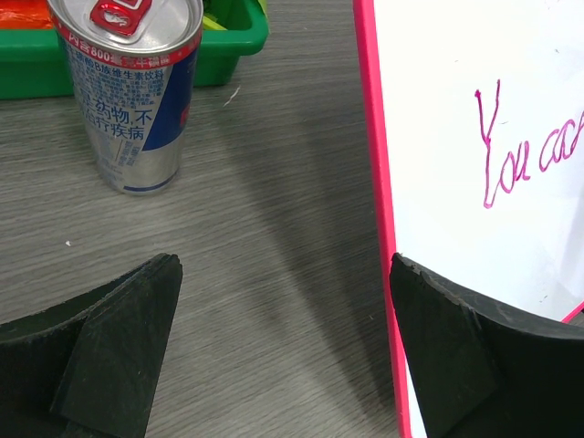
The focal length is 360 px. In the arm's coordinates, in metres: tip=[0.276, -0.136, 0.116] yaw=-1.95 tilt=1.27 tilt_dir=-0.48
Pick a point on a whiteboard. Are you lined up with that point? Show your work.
Whiteboard: pixel (473, 82)
Where the gripper would land if lowered straight down: (238, 300)
Offset right in the image ~ 0.074 m
Offset up in the image ~ 0.080 m
Image right, in the arm's axes = (cos(yaw), sin(yaw)) = (cos(-1.95), sin(-1.95)) = (-0.370, -0.929)
Image up, in the arm's axes = (-sin(yaw), cos(yaw)) = (0.929, -0.370)
Move = offset right * image right + offset up * image up = 0.074 * (-0.370, -0.929) + 0.080 * (0.929, -0.370) = (0.047, -0.098) m
New position = tip + move = (0.276, -0.136) + (0.047, -0.098) = (0.323, -0.234) m
Length of the move = sqrt(0.047**2 + (-0.098)**2) = 0.109 m
Lined up (within 0.02 m)? 0.109 >= 0.02, so no
